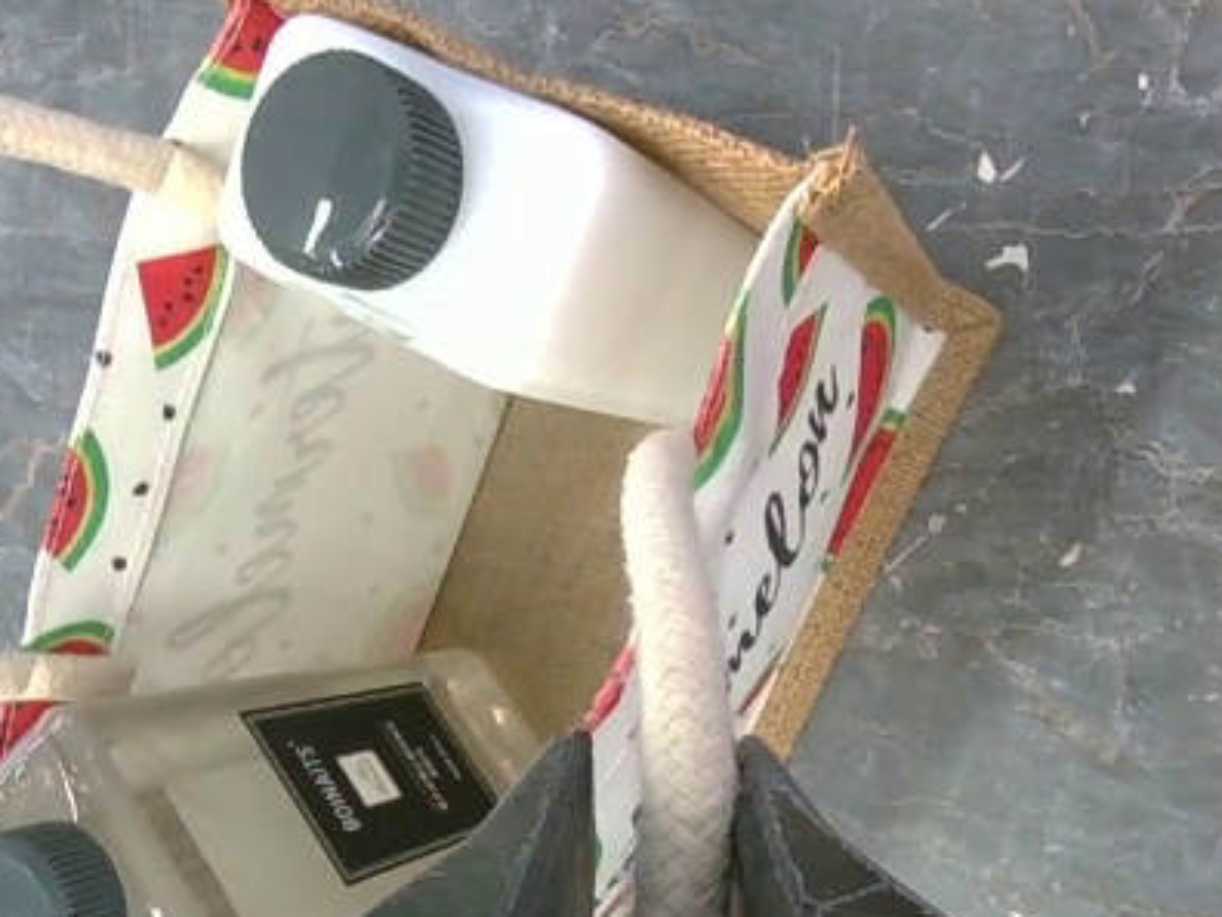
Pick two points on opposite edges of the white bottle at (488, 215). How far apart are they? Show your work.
Actual size ≈ 4.5 cm
Opposite edges: (432, 357), (535, 99)
Apparent size = √((535 - 432)² + (357 - 99)²) = 278 px
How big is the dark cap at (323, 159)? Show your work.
Actual size ≈ 3.7 cm
Opposite edges: (248, 121), (452, 224)
Apparent size = √((452 - 248)² + (224 - 121)²) = 229 px
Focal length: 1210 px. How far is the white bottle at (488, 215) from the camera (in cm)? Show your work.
Depth = focal length × actual size / apparent size = 1210 × 4.5 / 278 = 19.6 cm
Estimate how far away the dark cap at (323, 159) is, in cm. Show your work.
Depth = focal length × actual size / apparent size = 1210 × 3.7 / 229 = 19.6 cm
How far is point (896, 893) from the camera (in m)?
0.10
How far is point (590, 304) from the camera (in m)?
0.20
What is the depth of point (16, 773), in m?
0.25
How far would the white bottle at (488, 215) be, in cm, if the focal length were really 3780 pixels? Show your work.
Depth = focal length × actual size / apparent size = 3780 × 4.5 / 278 = 61.2 cm
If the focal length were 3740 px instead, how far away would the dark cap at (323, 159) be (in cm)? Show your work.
Depth = focal length × actual size / apparent size = 3740 × 3.7 / 229 = 60.4 cm
